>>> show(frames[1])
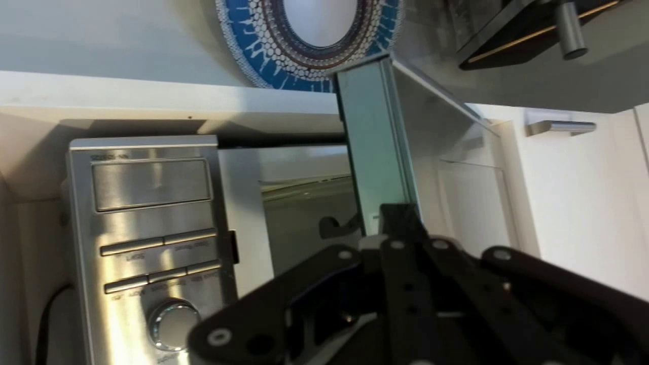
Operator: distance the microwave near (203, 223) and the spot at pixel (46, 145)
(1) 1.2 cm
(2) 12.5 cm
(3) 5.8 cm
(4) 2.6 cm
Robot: (2)
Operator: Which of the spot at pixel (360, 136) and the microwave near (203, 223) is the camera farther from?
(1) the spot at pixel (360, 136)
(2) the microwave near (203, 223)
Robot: (2)
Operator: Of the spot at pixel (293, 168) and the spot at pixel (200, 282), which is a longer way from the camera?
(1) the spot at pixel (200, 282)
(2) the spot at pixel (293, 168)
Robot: (2)
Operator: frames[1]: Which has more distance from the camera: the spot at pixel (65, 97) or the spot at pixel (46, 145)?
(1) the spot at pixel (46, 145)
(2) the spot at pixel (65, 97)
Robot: (1)
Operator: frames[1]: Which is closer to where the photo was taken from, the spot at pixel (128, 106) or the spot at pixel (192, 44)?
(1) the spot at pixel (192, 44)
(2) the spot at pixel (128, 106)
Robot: (2)
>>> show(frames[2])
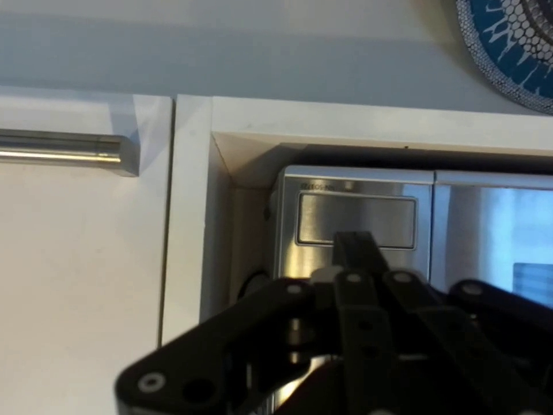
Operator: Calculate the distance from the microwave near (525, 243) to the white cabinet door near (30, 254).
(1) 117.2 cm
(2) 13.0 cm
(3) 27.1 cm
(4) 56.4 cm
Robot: (3)
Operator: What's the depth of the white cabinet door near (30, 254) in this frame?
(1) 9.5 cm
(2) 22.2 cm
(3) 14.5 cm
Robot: (2)
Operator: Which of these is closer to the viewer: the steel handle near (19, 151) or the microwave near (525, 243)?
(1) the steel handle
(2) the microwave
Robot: (1)
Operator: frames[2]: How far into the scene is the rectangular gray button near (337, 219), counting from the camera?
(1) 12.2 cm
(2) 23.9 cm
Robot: (2)
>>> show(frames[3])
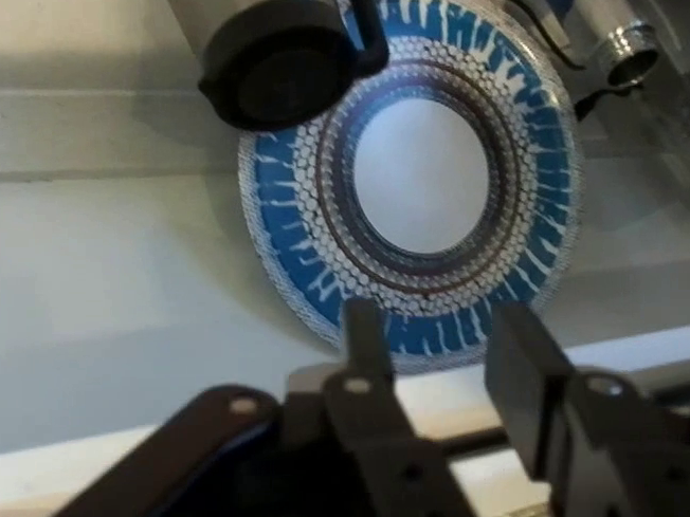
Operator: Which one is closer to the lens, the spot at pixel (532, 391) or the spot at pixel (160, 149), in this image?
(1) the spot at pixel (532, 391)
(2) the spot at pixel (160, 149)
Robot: (1)
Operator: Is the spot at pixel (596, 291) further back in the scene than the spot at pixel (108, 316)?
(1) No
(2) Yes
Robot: (2)
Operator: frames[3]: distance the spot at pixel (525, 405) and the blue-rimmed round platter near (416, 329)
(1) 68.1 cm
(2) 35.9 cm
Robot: (1)
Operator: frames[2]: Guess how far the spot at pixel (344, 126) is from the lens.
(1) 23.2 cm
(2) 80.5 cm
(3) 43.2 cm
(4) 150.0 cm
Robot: (1)
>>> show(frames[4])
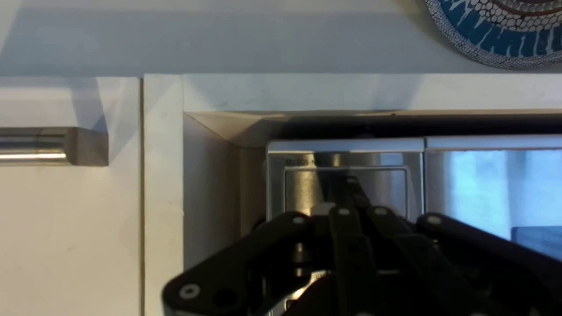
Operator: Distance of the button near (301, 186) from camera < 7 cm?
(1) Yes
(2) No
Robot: (2)
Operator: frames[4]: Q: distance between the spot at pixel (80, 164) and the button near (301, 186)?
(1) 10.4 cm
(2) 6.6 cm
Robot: (1)
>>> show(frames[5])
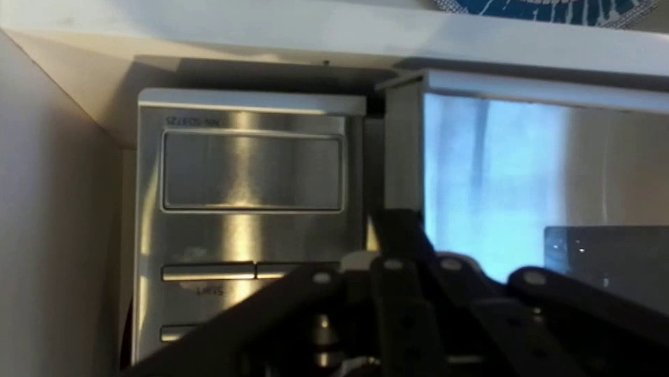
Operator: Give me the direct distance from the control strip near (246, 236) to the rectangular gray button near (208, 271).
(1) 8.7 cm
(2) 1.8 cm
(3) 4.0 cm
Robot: (2)
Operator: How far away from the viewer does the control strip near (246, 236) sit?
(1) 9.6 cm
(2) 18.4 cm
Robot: (2)
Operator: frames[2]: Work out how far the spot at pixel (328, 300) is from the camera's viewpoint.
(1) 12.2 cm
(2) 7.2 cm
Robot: (1)
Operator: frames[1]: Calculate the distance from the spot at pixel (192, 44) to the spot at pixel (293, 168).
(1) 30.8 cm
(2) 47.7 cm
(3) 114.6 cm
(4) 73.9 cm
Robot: (2)
